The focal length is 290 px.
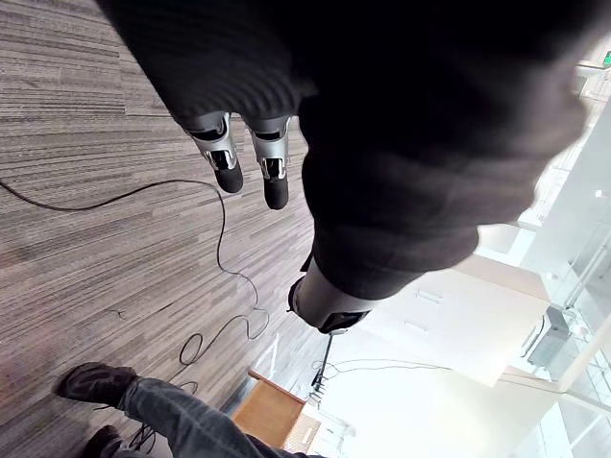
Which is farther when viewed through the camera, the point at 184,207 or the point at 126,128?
the point at 184,207

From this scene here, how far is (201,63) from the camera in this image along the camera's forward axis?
0.080 m

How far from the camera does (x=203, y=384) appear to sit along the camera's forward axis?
1.381 m

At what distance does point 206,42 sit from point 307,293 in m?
0.092

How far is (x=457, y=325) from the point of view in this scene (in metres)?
2.853

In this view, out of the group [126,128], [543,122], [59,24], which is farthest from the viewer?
[126,128]

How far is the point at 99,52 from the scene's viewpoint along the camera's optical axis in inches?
22.68

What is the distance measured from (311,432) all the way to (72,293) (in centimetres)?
136.2

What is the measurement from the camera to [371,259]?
8.7cm

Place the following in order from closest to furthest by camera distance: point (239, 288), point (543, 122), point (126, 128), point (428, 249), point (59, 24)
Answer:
1. point (543, 122)
2. point (428, 249)
3. point (59, 24)
4. point (126, 128)
5. point (239, 288)

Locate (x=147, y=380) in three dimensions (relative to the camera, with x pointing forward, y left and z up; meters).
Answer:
(0.811, 0.437, -0.421)

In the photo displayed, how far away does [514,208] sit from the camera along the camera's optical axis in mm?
76

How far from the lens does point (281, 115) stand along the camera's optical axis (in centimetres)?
10.1

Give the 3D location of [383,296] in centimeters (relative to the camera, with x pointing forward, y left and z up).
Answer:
(10.6, -2.9, -2.5)

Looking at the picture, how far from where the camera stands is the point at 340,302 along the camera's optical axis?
112 mm

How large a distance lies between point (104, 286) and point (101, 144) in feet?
1.163

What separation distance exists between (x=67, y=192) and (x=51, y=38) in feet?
0.895

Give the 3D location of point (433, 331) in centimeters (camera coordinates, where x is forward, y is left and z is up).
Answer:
(300.9, -134.1, -108.2)

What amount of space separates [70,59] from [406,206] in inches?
27.88

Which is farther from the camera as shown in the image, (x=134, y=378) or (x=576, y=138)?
(x=134, y=378)

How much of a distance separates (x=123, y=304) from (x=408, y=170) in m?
0.952

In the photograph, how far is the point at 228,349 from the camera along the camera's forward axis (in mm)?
1490

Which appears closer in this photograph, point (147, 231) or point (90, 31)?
point (90, 31)
